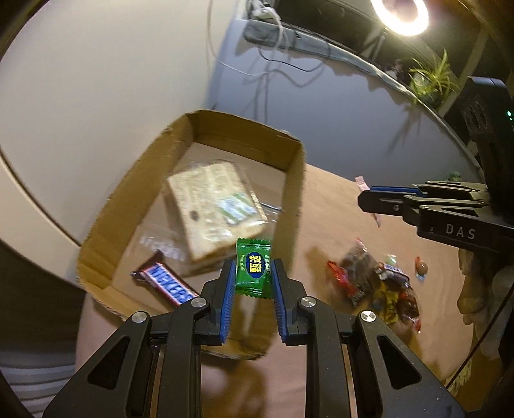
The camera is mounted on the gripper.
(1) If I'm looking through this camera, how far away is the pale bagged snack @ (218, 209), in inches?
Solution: 7.7 in
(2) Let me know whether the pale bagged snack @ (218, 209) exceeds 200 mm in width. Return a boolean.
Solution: false
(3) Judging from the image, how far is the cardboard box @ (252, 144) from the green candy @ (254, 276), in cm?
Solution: 21.2 cm
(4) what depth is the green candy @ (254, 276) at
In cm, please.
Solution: 11.8 cm
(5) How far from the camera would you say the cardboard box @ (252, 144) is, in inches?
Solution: 10.9 in
